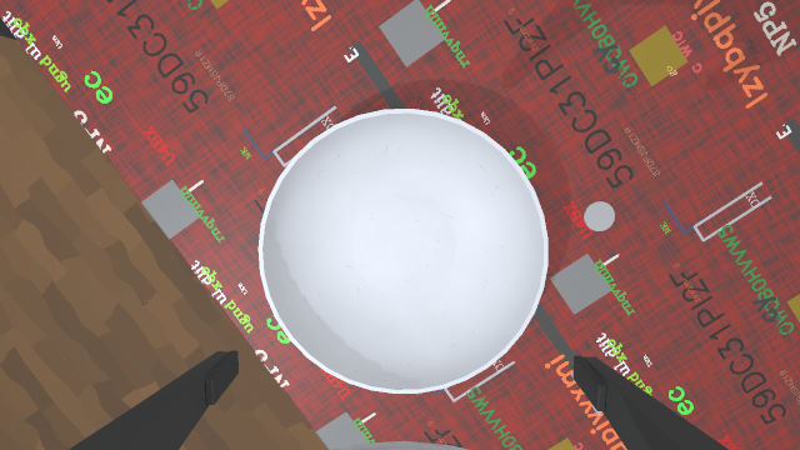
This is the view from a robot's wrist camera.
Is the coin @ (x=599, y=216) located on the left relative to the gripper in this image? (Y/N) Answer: N
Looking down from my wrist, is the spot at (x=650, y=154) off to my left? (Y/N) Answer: N
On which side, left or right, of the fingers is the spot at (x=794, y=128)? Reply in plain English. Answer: Hmm, right.
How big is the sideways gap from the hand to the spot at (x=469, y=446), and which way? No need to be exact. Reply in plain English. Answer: Probably 5 cm right.
